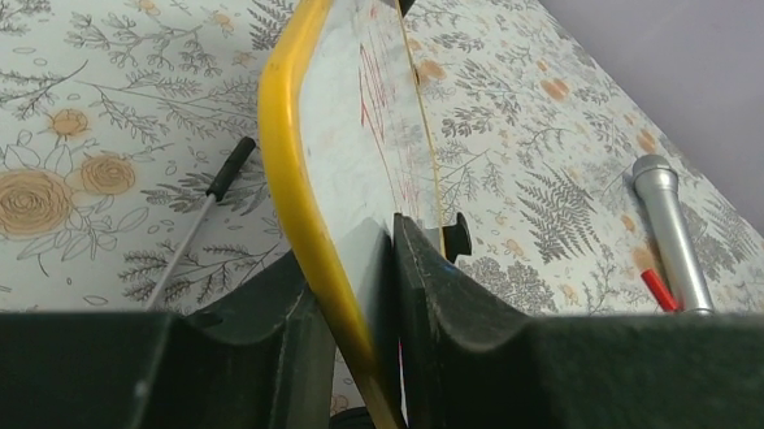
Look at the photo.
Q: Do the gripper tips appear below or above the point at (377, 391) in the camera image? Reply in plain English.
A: The gripper tips appear above the point at (377, 391) in the camera image.
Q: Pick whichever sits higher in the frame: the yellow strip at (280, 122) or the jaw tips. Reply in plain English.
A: The yellow strip at (280, 122) is higher in the frame.
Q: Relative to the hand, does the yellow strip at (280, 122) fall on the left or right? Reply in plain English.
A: Relative to the gripper, the yellow strip at (280, 122) is on the left.
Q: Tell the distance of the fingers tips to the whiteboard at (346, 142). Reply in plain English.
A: Right now, the whiteboard at (346, 142) is 4.1 cm from the gripper tips.
